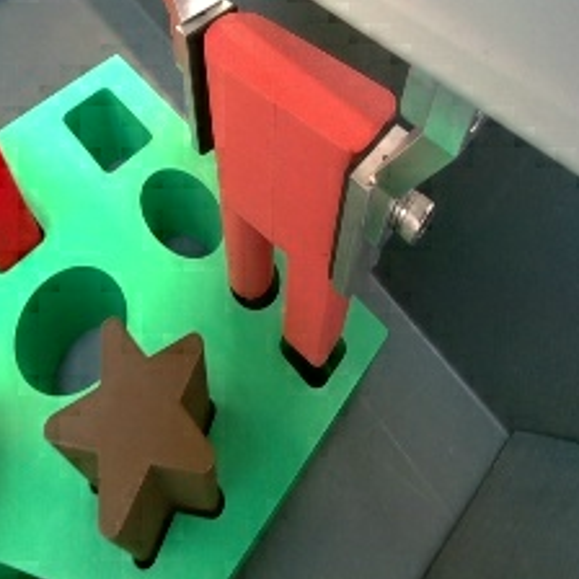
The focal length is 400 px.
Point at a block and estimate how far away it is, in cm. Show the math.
Position in the image: (138, 438)
Edges: (59, 450), (203, 433)
Apparent size = sqrt((203 - 59)^2 + (450 - 433)^2) = 145 px
Actual size: about 4.5 cm
Depth = focal length * actual size / apparent size = 400 * 4.5 / 145 = 12.4 cm
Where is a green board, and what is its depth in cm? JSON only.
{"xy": [19, 505], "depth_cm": 16.2}
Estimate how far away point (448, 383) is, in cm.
24.7
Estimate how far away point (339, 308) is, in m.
0.161
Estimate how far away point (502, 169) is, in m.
0.202
